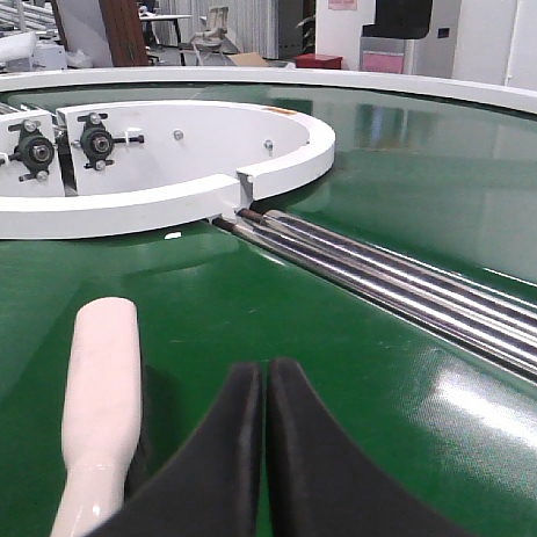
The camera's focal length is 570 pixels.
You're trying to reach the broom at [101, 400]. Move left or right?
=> left
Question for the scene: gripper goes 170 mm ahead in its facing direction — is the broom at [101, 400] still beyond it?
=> no
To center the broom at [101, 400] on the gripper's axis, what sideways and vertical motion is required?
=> left by 77 mm, then down by 95 mm
